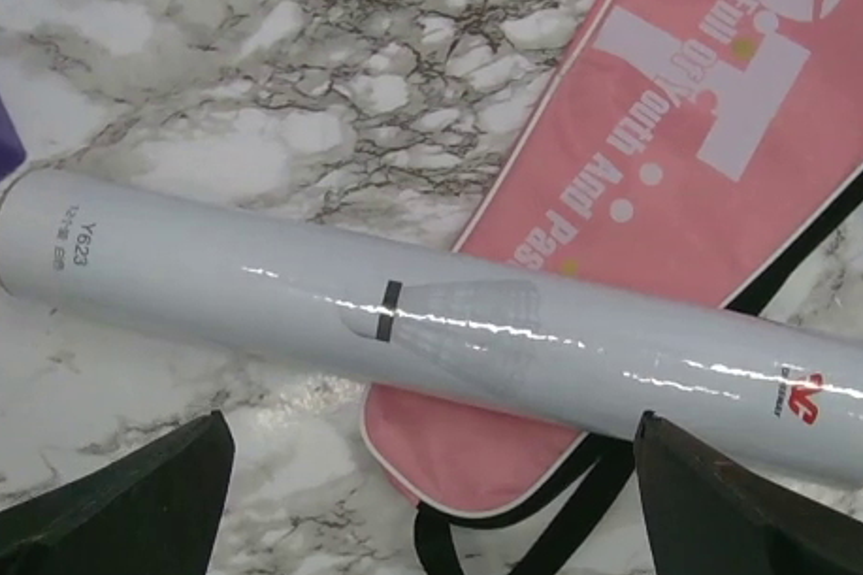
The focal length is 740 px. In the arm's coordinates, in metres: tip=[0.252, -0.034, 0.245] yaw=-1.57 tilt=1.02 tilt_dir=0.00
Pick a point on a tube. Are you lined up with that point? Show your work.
Tube: pixel (449, 338)
Spot straight below the gripper: (450, 445)
Gap right in the image ≈ 0.000 m
Gap up in the image ≈ 0.043 m
Image right, in the arm's axes = (cos(yaw), sin(yaw)) = (cos(-1.57), sin(-1.57)) = (0.001, -1.000)
Image up, in the arm's axes = (-sin(yaw), cos(yaw)) = (1.000, 0.001)
Move = gap right × image right + gap up × image up = 0.000 × (0.001, -1.000) + 0.043 × (1.000, 0.001) = (0.043, 0.000) m
New position = tip + move = (0.252, -0.034) + (0.043, 0.000) = (0.295, -0.034) m
Length of the move = √(0.043² + 0.000²) = 0.043 m
Lined up (within 0.02 m)? 0.043 ≥ 0.02, so no
